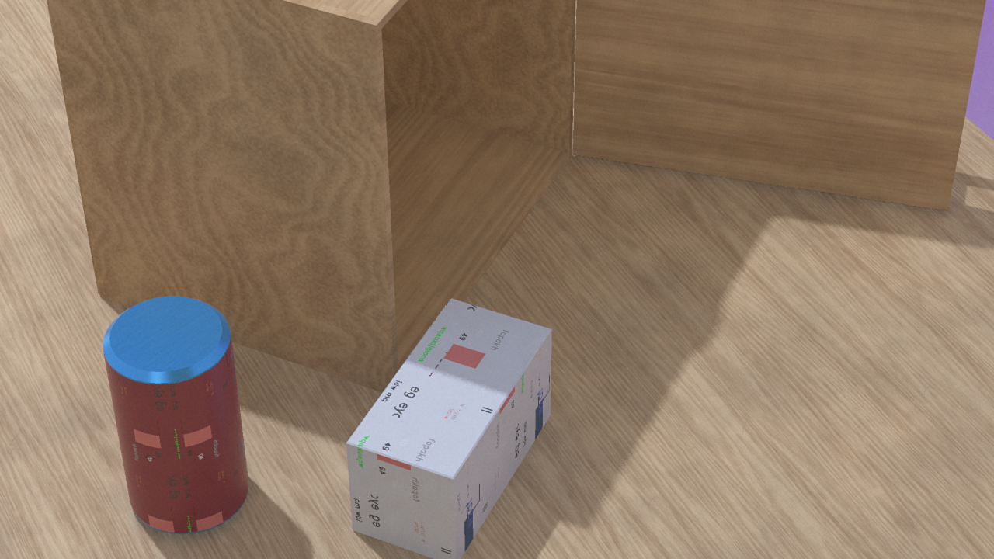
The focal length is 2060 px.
**Question:** Does the can at pixel x=177, y=413 lie beyond 200 centimetres of the camera?
**Answer:** no

**Question:** Is pixel x=212, y=329 or pixel x=967, y=107 the nearer one?
**Answer:** pixel x=212, y=329

**Question:** Is it pixel x=977, y=115 or the box at pixel x=450, y=431 that's closer to the camera?
**Answer:** the box at pixel x=450, y=431

**Question:** What's the depth of pixel x=139, y=314 in this frame? Write numbers in words.
**Answer:** one hundred eight centimetres

**Question:** Camera-to-pixel x=150, y=441 range? Write numbers in words.
**Answer:** one hundred seven centimetres

